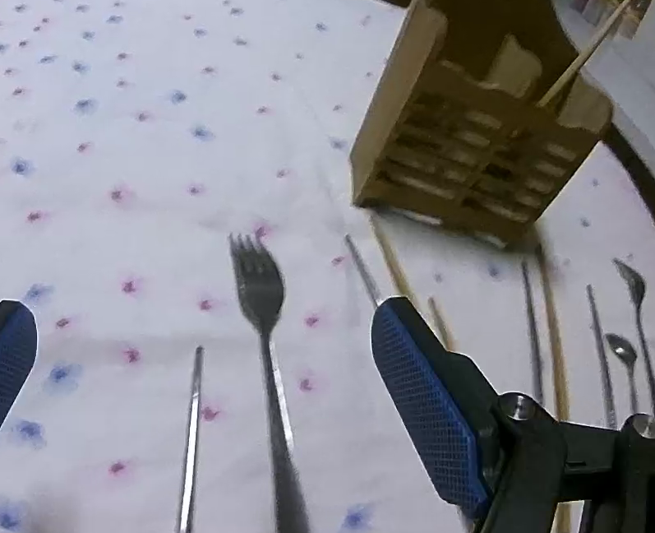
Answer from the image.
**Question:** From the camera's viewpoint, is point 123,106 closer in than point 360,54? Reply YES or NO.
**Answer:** YES.

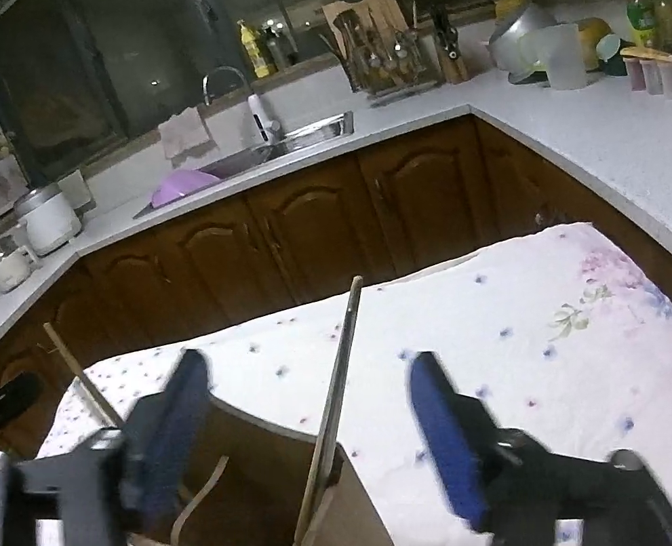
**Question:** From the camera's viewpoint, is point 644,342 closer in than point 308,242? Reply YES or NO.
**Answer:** YES.

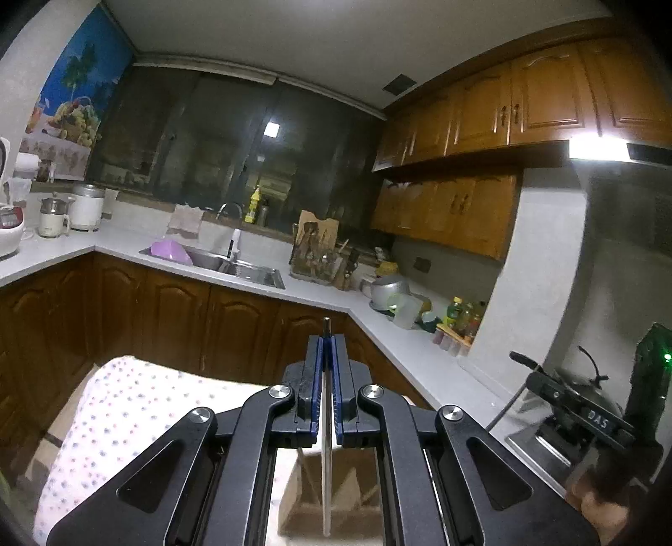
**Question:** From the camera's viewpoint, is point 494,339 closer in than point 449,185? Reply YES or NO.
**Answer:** YES.

